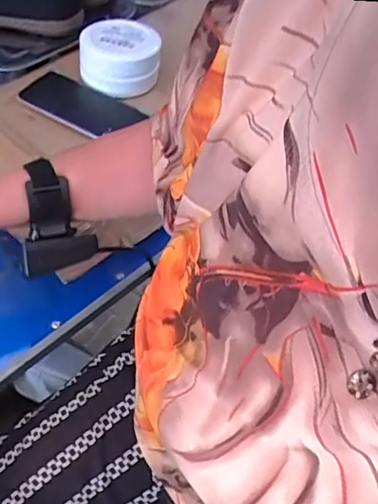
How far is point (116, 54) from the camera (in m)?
0.65
